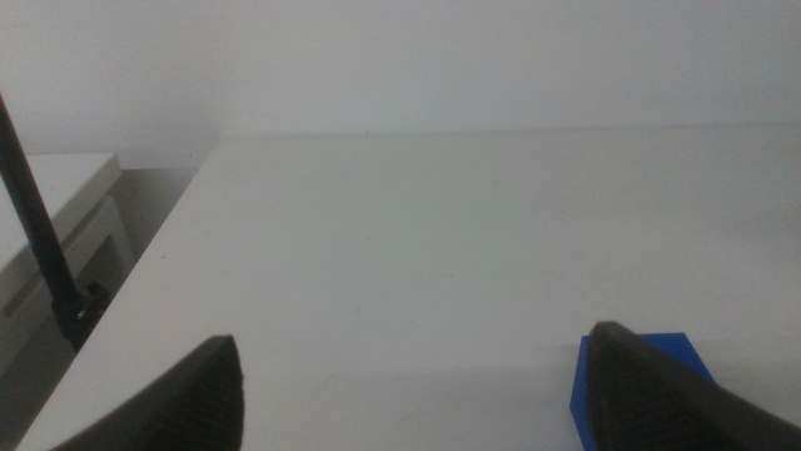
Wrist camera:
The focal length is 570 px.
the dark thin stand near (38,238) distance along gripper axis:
278 mm.
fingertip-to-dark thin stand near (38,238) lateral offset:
263 mm left.
